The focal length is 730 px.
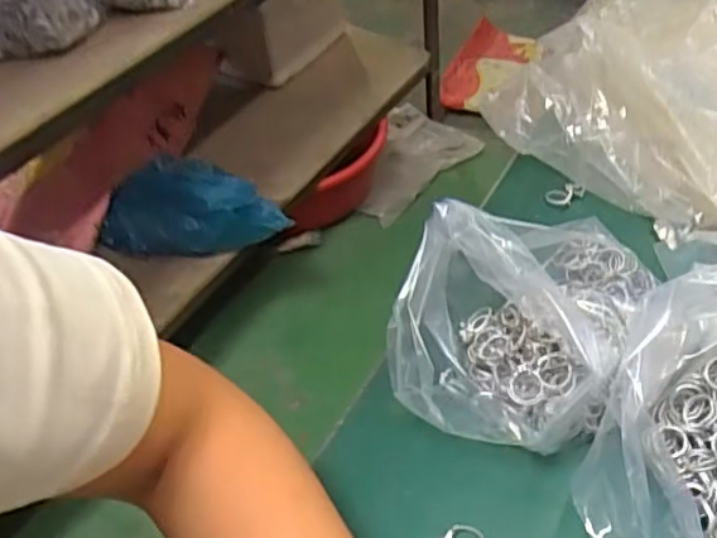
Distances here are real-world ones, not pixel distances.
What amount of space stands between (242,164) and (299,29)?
0.295 meters

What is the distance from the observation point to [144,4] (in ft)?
3.337

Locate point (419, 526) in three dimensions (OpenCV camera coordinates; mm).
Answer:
(34, 144, 399)

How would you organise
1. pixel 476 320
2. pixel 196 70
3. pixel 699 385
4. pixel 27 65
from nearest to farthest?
pixel 699 385
pixel 476 320
pixel 27 65
pixel 196 70

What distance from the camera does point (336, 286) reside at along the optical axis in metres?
1.493

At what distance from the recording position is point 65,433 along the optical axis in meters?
0.270

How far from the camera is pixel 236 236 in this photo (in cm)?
122.0

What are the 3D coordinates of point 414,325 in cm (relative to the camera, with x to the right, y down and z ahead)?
(3.6, 3.5, 45.1)

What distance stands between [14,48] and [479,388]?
30.10 inches

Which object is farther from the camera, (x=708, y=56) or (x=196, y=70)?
(x=196, y=70)

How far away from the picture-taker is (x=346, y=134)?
1.454 meters

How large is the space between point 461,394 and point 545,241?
0.134 m

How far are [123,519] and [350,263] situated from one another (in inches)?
24.06

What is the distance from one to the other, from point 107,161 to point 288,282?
39.2 centimetres

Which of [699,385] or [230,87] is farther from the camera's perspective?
[230,87]

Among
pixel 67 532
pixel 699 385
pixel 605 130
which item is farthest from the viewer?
pixel 67 532

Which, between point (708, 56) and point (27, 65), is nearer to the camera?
point (708, 56)

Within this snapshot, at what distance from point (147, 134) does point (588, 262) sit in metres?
1.136

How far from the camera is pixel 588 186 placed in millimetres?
581

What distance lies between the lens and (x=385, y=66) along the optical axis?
1535 mm

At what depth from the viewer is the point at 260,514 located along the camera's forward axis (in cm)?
32.0

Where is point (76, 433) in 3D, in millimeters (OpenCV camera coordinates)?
(-94, 58, 273)

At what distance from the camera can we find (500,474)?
0.410m
